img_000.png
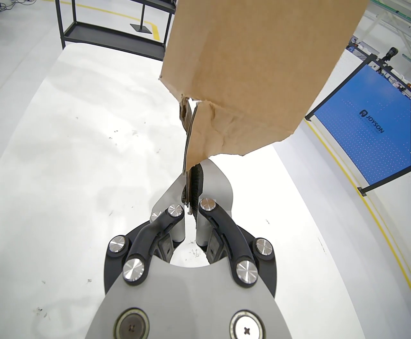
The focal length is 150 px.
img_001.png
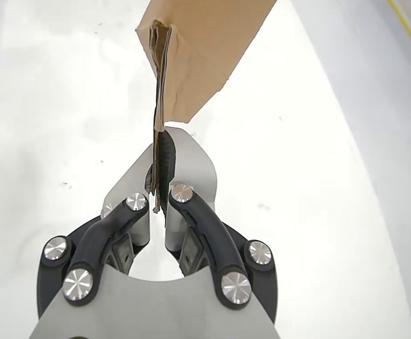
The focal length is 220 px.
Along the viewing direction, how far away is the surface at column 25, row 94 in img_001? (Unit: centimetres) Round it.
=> 25 cm.
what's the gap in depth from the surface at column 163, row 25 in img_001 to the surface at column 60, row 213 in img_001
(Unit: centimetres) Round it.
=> 18 cm.
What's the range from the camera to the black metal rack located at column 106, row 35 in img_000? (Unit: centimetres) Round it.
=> 125 cm.
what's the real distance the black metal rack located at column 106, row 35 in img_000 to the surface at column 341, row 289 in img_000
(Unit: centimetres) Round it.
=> 198 cm.
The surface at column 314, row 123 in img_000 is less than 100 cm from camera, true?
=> No.
